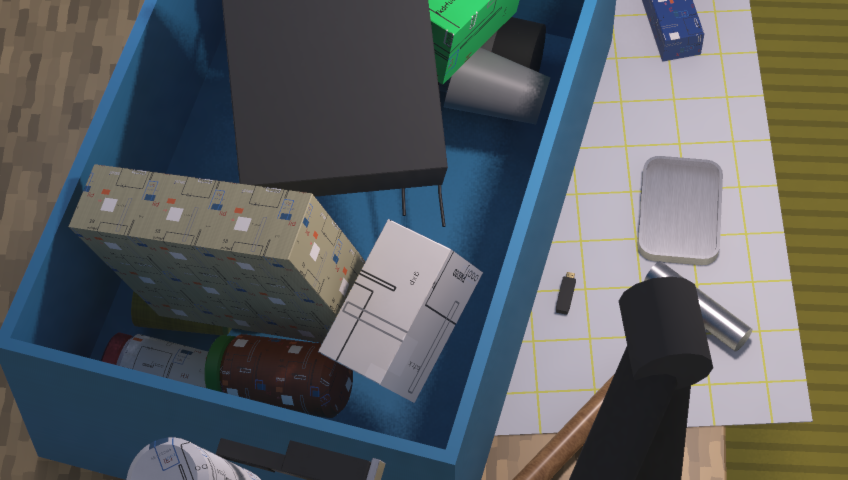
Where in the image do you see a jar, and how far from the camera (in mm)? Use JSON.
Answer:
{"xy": [278, 374], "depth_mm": 1833}

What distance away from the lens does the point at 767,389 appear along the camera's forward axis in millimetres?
1978

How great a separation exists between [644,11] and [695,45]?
77 millimetres

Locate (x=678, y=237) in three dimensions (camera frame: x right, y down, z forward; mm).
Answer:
(248, -2, 2059)

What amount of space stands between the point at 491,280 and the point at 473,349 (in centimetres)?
7.7

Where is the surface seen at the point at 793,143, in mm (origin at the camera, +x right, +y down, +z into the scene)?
(563, -147, 3221)

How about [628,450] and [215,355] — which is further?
[215,355]

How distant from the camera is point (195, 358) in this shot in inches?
75.65

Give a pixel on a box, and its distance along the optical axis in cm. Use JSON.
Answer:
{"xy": [220, 250], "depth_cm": 174.6}

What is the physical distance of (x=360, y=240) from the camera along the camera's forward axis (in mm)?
2062

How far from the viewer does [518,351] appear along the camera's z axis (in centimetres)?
199.2

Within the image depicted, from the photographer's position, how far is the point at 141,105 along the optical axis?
1972 millimetres

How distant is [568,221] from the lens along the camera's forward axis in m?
2.07

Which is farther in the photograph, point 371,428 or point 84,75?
point 84,75

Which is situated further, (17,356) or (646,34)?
(646,34)

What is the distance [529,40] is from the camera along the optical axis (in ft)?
6.80

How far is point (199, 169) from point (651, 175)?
1.474 ft

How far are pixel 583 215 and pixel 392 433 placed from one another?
11.82 inches

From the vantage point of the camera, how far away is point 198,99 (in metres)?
2.15
